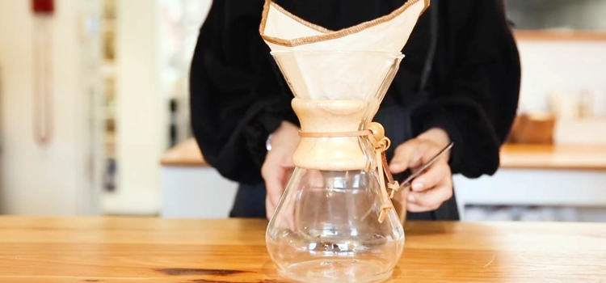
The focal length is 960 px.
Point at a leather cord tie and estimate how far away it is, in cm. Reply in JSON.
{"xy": [379, 156], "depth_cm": 93.7}
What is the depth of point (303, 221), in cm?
94.4
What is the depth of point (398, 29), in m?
0.899
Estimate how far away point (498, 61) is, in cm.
134.5
